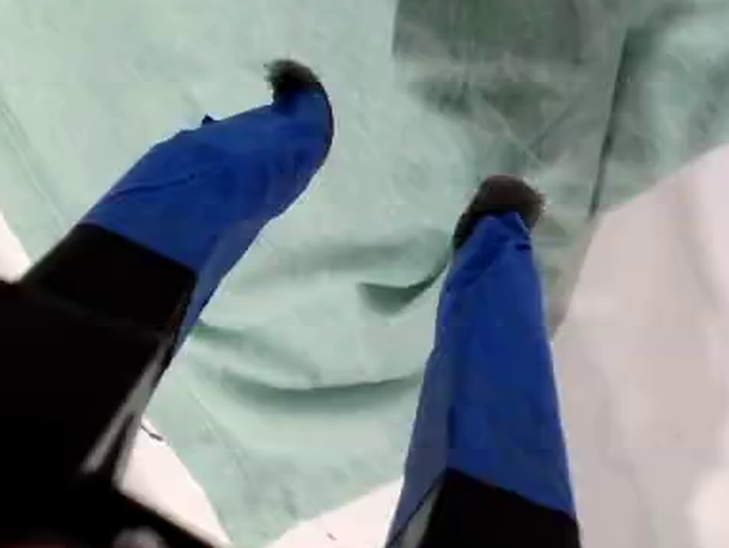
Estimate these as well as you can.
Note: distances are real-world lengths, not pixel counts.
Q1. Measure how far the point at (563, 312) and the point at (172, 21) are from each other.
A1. 15.0 centimeters.

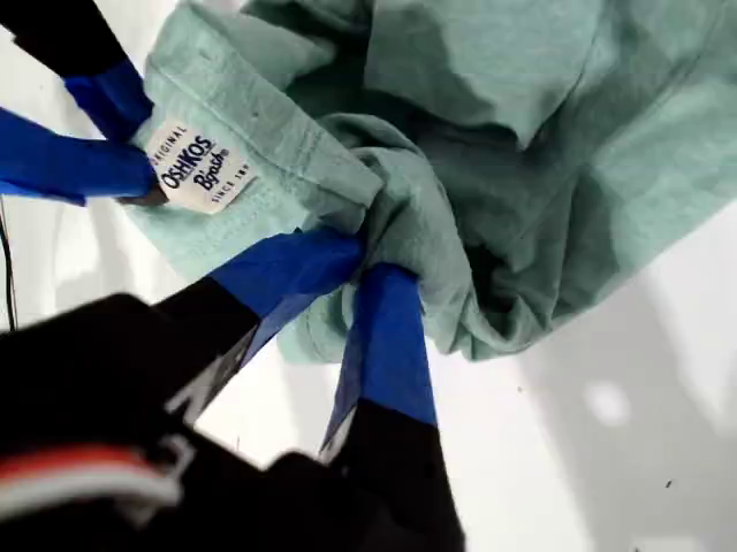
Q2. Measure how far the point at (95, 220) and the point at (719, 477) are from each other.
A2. 37.9 centimeters.

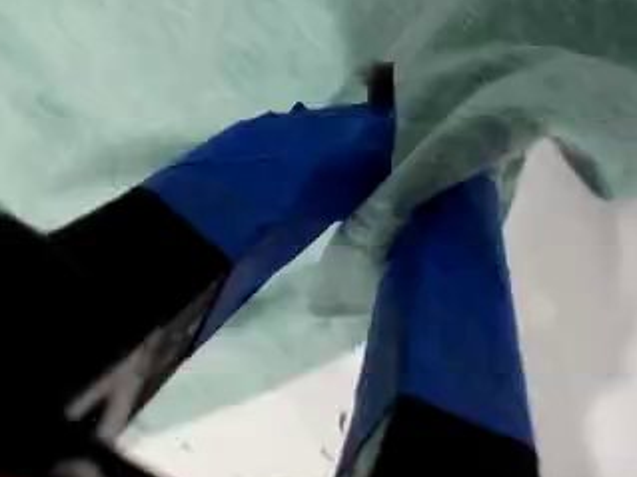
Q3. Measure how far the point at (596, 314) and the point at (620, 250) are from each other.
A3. 2.3 centimeters.

